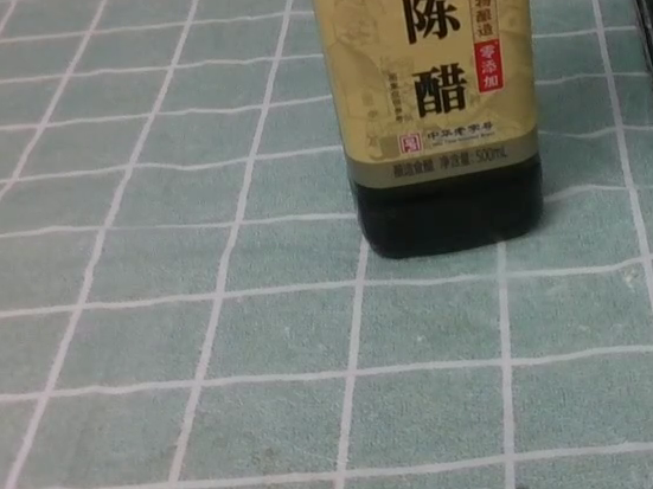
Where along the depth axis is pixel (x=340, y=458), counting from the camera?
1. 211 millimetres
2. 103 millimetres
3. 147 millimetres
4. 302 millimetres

4

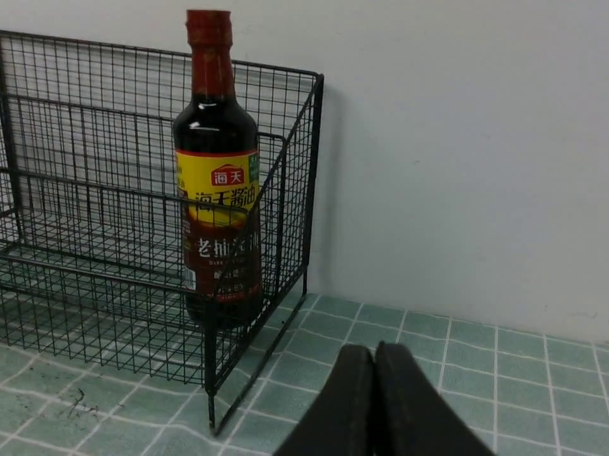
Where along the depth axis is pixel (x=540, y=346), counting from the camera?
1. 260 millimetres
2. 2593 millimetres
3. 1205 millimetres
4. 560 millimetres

4

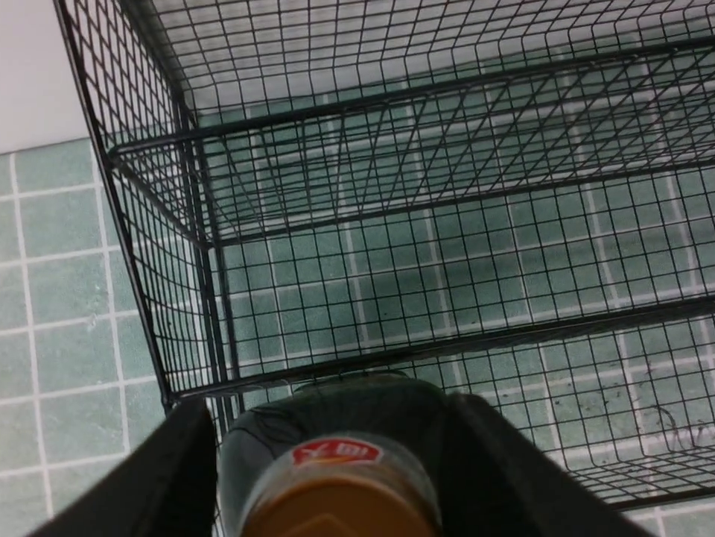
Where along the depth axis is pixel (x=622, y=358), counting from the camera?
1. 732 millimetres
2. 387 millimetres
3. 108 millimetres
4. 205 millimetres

2

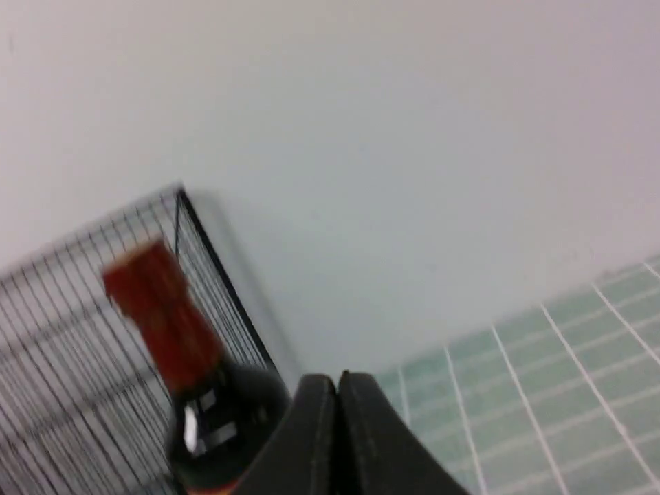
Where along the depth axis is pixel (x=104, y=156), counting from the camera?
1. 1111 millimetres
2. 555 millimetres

2

